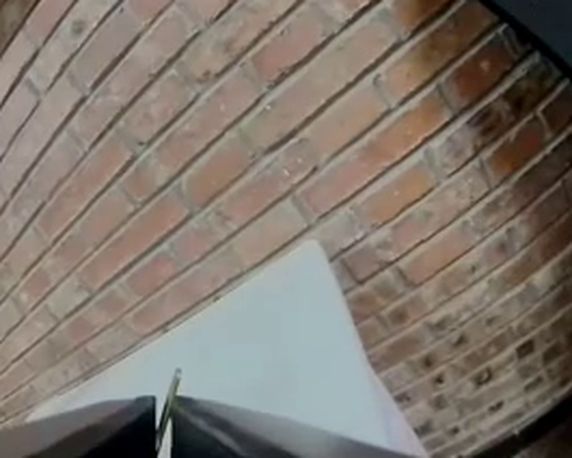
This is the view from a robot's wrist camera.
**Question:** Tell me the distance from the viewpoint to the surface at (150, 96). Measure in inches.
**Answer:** The estimated depth of the surface at (150, 96) from the camera is 15.9 inches.

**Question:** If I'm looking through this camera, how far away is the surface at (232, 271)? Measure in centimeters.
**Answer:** Measured from the camera, the surface at (232, 271) is 49.3 centimeters away.

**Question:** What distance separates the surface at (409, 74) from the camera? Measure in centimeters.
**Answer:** The estimated depth of the surface at (409, 74) from the camera is 42.4 centimeters.

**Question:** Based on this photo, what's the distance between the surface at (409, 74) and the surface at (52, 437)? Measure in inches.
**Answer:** The segment joining the surface at (409, 74) and the surface at (52, 437) has a length of 19.5 inches.

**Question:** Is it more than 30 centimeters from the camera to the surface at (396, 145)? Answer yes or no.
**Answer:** Yes

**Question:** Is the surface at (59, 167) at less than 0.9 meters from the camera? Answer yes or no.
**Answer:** Yes

